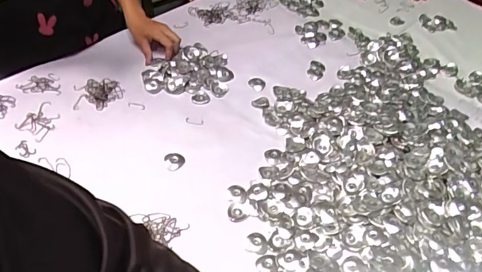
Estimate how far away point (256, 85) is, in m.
0.89
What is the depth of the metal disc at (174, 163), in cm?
73.5
